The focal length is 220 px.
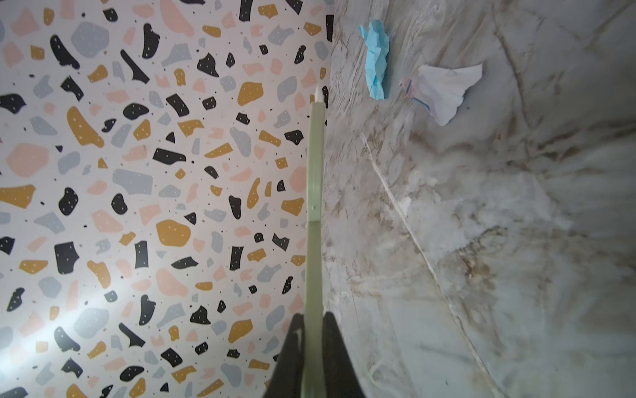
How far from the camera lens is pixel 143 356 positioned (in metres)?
0.471

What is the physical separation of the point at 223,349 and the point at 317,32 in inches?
28.24

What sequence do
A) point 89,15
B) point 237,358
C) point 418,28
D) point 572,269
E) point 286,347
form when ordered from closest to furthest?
point 286,347 < point 572,269 < point 418,28 < point 89,15 < point 237,358

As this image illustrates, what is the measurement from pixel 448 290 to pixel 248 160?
0.434 m

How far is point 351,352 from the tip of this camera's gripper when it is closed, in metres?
0.274

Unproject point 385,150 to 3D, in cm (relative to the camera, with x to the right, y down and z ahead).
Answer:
(8.5, -5.2, 26.3)

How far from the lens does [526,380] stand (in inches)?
4.87

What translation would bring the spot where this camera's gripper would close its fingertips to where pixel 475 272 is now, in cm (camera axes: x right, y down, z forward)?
(11.3, -0.2, 5.9)

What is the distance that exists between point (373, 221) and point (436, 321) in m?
0.120

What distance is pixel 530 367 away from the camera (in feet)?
0.401

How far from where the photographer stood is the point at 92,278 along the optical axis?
1.446 ft

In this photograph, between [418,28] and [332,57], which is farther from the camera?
[332,57]

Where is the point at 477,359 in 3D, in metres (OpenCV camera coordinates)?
(0.110, 0.102, 0.150)

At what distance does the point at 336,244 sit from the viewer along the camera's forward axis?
0.386 meters

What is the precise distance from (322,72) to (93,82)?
1.482 ft

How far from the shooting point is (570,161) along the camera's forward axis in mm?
111

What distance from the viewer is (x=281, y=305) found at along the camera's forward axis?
54.1 centimetres

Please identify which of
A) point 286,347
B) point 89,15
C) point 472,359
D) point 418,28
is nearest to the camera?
point 286,347

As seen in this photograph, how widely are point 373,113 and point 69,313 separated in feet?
2.140

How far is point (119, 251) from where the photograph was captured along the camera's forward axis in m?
0.449

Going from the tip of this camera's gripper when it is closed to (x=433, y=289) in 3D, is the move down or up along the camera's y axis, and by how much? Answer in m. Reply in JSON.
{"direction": "down", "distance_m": 0.022}

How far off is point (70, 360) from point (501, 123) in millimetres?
751

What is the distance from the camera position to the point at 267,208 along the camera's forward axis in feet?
1.693

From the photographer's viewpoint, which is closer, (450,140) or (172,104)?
(450,140)

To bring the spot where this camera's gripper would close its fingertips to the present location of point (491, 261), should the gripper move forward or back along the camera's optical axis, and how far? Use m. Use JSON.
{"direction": "forward", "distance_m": 0.050}

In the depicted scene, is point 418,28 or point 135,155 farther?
point 135,155

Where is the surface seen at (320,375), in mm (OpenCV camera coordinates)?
(2, 54, 72)
